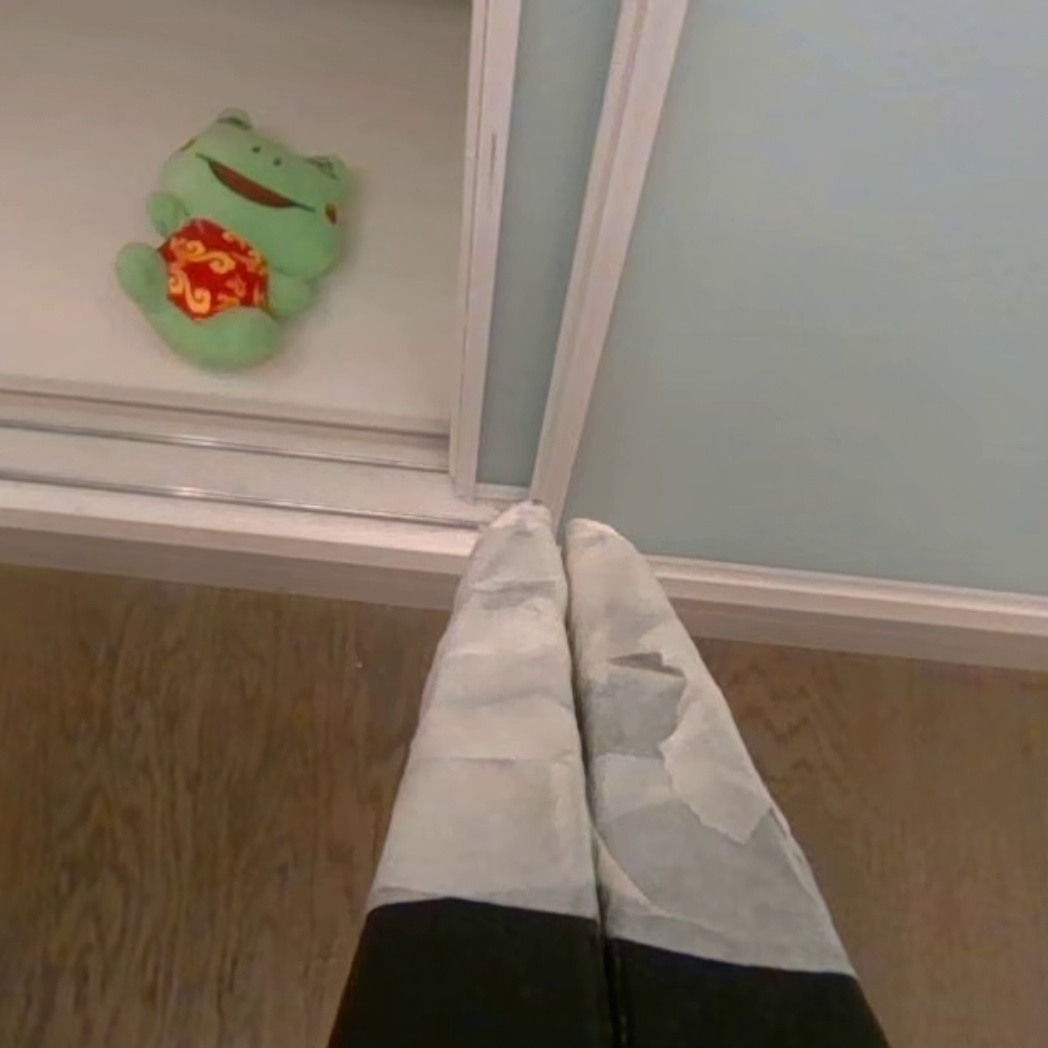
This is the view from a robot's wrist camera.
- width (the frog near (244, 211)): 125 millimeters
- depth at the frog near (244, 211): 707 millimeters
